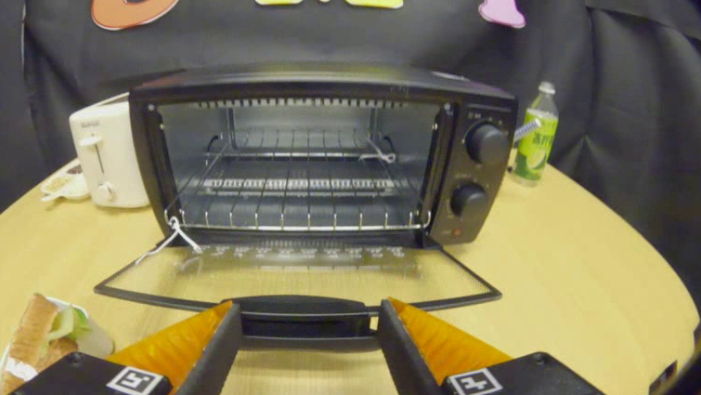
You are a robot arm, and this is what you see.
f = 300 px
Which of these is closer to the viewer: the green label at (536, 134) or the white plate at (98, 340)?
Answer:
The white plate is closer to the camera.
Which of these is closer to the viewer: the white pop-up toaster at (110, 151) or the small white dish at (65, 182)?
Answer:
The white pop-up toaster is closer to the camera.
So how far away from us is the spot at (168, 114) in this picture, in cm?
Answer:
About 20.8 centimetres.
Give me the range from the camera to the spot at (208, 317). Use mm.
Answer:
120 millimetres or so.
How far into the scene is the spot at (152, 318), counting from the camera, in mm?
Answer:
I'd say 191 millimetres.
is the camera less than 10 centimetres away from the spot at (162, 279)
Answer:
No.
